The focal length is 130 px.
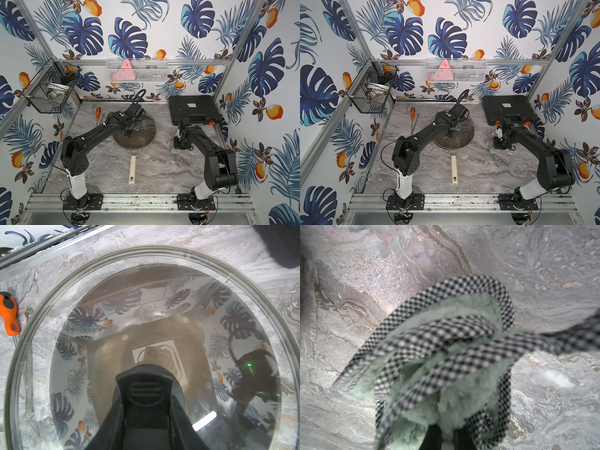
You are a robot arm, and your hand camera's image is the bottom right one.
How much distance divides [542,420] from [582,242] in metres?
0.172

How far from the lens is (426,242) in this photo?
11.6 centimetres

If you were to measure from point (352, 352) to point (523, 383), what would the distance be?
0.705 feet

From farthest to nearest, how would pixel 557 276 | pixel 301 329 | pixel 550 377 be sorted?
pixel 301 329
pixel 550 377
pixel 557 276

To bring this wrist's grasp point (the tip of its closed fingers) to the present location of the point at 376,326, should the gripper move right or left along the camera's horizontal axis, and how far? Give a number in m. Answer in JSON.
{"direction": "left", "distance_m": 0.088}

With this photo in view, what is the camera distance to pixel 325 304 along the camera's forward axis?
15.1cm

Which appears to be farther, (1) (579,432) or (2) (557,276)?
(1) (579,432)

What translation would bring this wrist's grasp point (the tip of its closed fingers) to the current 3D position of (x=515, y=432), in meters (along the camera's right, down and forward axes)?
(0.085, 0.066, 0.070)

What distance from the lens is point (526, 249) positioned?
0.352 ft

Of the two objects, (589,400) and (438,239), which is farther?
(589,400)

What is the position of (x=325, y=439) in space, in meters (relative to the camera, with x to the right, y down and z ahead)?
(-0.233, 0.178, 0.235)

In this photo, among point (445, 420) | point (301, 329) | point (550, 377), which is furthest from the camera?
point (301, 329)

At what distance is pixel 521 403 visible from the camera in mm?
152

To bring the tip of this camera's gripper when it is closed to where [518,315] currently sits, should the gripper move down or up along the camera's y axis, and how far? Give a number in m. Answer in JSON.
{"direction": "up", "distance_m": 0.069}

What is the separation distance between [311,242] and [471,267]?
173 millimetres

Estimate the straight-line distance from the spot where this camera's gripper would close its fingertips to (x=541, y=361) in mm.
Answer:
107

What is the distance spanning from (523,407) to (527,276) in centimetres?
13.6

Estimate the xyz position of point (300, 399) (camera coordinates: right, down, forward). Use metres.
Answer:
(-0.253, 0.098, 0.212)

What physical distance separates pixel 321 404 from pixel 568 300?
358mm

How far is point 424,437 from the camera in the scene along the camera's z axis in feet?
0.203

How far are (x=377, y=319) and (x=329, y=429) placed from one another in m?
0.231

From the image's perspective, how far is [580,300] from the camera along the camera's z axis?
113 millimetres

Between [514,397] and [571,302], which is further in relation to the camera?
[514,397]

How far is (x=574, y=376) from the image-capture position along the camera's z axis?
0.134 m

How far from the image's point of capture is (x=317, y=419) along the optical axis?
22.1 cm

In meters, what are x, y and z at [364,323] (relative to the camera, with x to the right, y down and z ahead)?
(-0.104, -0.015, 0.151)

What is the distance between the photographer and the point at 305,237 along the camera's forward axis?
13.1 cm
